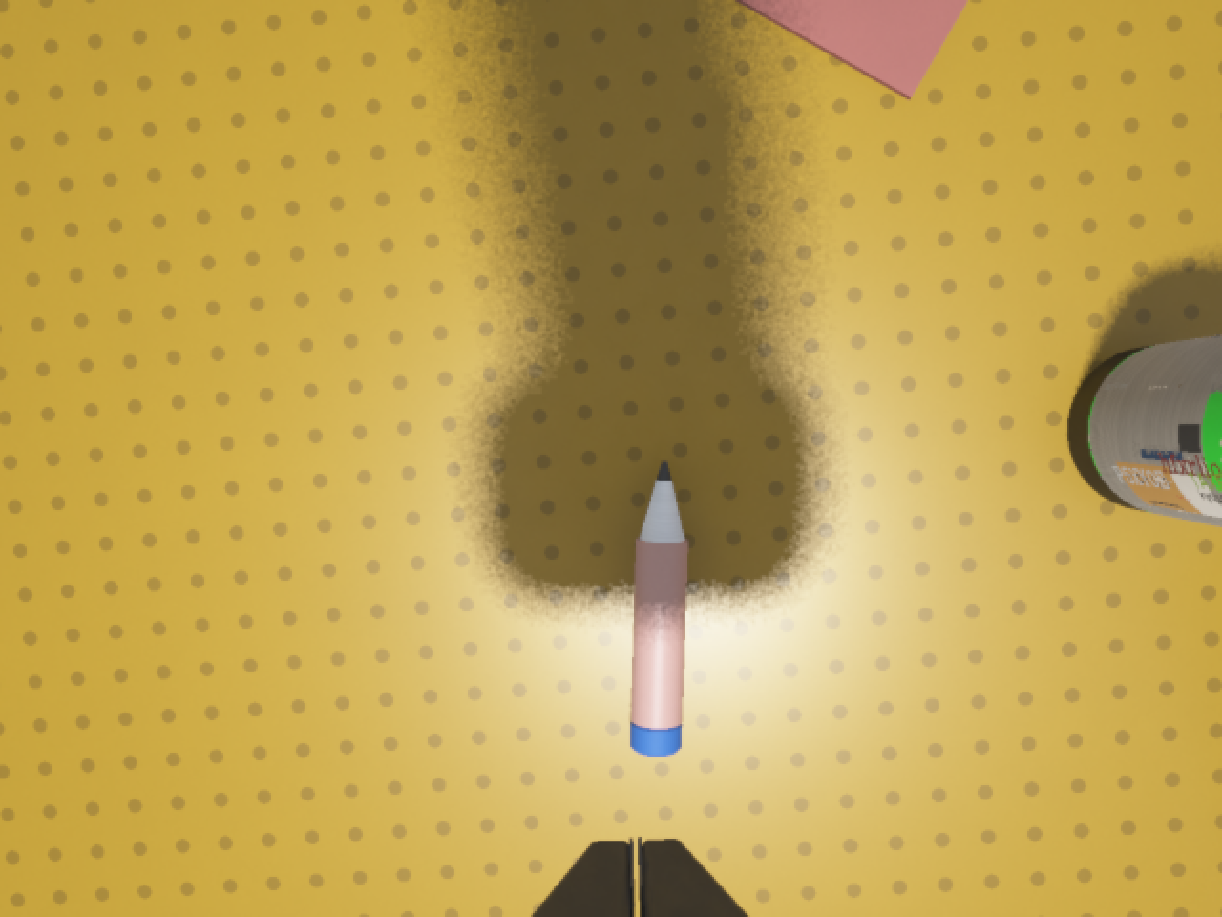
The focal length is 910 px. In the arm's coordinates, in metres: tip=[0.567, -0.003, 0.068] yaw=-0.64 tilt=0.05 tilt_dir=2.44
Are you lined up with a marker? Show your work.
Marker: at (659, 625)
Where the gripper would land: (654, 631)
Gap right in the picture: about 0.002 m
Gap up in the picture: about 0.002 m
Picture right, in the arm's axes = (cos(yaw), sin(yaw)) = (cos(-0.64), sin(-0.64)) = (0.802, -0.597)
Picture up, in the arm's axes = (-sin(yaw), cos(yaw)) = (0.597, 0.802)
Move = gap right * picture right + gap up * picture up = 0.002 * (0.802, -0.597) + 0.002 * (0.597, 0.802) = (0.003, 0.000) m
New position = tip + move = (0.567, -0.003) + (0.003, 0.000) = (0.570, -0.003) m
Length of the move = sqrt(0.003^2 + 0.000^2) = 0.003 m
Lined up (within 0.02 m)? 0.003 < 0.02, so yes
